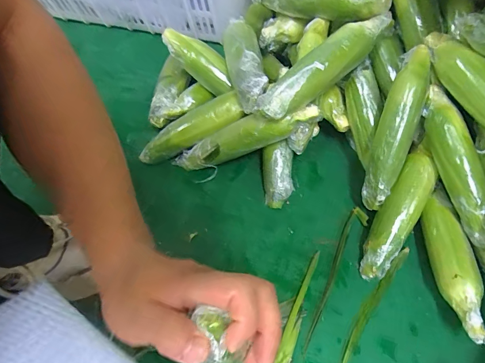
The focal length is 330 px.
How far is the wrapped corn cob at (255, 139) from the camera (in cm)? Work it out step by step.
Edge pixels: (174, 164), (317, 106)
Physical size ≈ 23.8 cm
Size in the image = √((317 − 174)² + (164 − 106)²) = 154 px
Depth = focal length × physical size / size in the image = 330 × 23.8 / 154 = 51.0 cm
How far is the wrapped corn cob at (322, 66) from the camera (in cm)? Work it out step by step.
Edge pixels: (263, 115), (389, 13)
Physical size ≈ 23.2 cm
Size in the image = √((389 − 263)² + (115 − 13)²) = 162 px
Depth = focal length × physical size / size in the image = 330 × 23.2 / 162 = 47.3 cm
